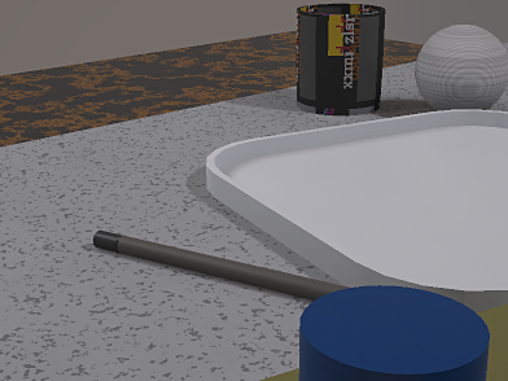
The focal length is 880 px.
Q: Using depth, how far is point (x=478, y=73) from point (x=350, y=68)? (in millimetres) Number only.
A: 80
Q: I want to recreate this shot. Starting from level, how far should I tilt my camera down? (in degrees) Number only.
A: 19
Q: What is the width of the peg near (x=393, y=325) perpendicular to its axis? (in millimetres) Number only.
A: 35
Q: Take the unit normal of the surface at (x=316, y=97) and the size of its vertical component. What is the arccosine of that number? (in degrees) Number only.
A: 88
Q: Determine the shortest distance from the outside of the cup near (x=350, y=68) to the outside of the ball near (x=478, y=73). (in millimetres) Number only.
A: 23
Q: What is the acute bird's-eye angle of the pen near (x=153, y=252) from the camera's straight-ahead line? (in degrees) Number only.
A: 61
